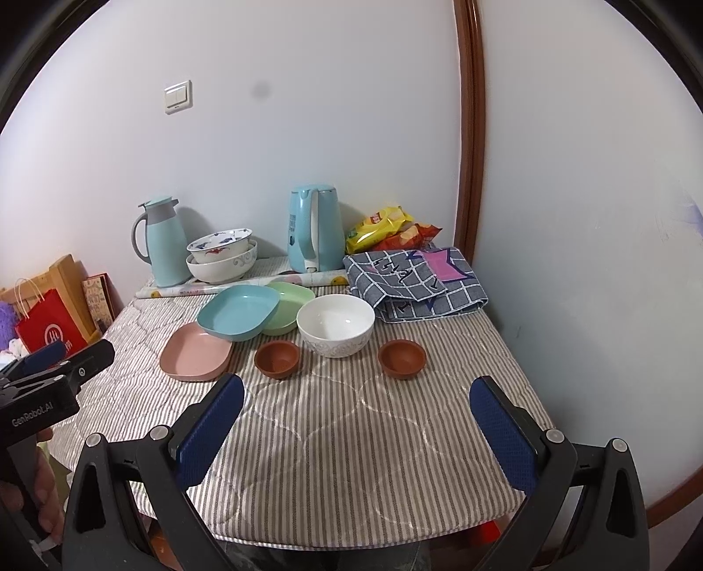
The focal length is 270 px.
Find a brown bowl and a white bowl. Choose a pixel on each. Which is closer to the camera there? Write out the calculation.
Brown bowl: pixel (401, 357), depth ≈ 40.9 cm
White bowl: pixel (335, 324), depth ≈ 46.1 cm
Depths: 40.9 < 46.1
Closer to the camera: brown bowl
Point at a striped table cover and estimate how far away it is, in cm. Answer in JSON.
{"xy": [338, 454], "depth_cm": 28.6}
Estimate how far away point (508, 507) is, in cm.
20.5
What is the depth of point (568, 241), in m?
0.368
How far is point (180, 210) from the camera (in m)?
0.638
